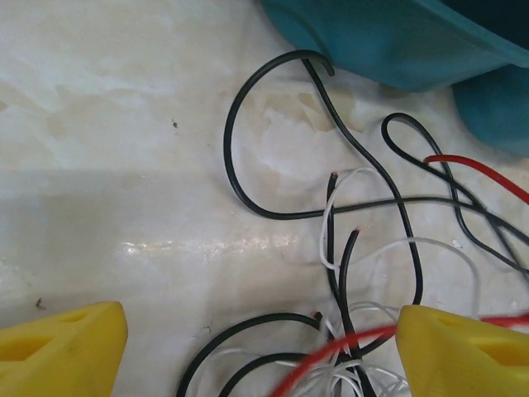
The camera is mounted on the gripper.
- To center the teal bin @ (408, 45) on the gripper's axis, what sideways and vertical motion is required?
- right 0.062 m / up 0.071 m
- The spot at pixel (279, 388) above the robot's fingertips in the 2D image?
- no
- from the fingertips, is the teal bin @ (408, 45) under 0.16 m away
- yes
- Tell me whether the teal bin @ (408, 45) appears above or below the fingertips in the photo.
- above
